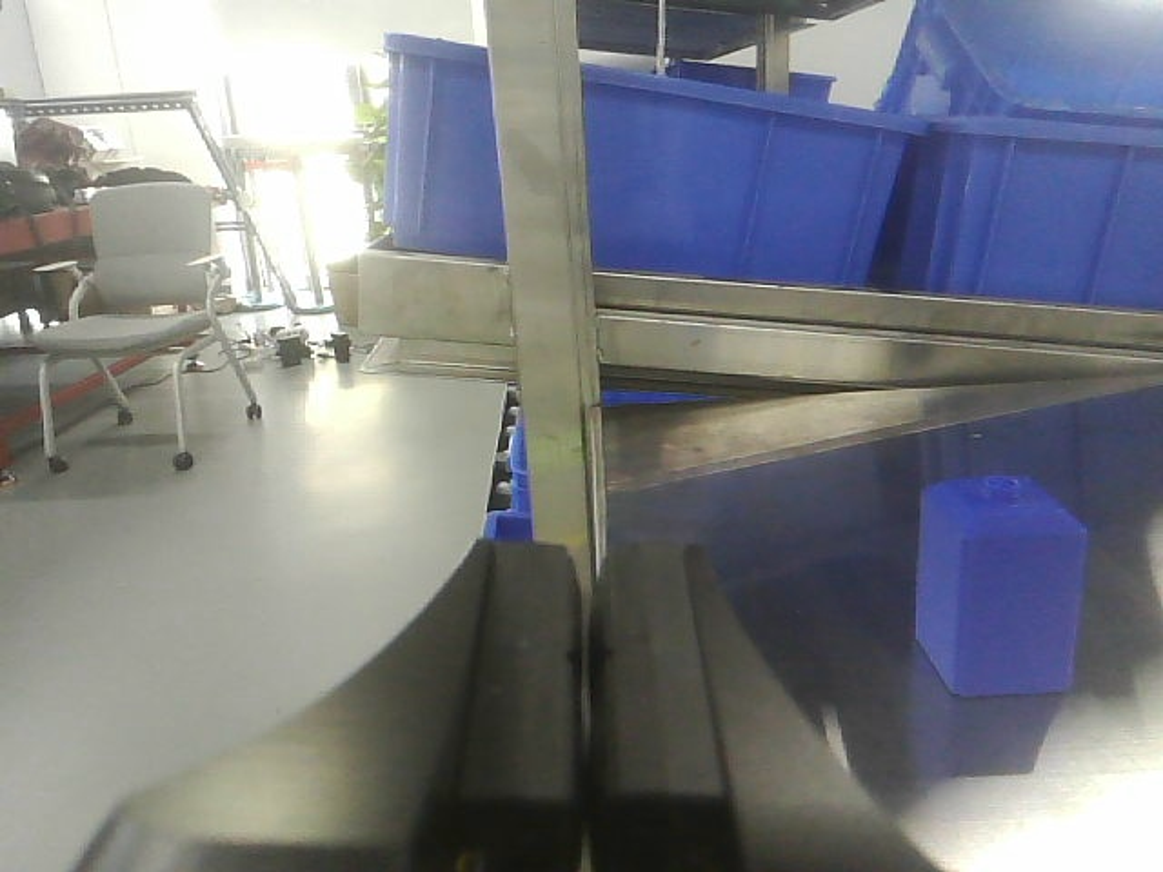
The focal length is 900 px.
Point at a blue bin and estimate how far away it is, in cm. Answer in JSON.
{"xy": [1014, 208], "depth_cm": 75.3}
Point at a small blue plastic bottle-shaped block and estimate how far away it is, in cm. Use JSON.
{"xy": [1003, 549], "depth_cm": 32.0}
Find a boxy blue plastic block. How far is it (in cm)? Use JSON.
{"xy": [1031, 59], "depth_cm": 101.5}
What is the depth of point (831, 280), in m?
0.82
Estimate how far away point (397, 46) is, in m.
0.69
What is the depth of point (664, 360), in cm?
70.5
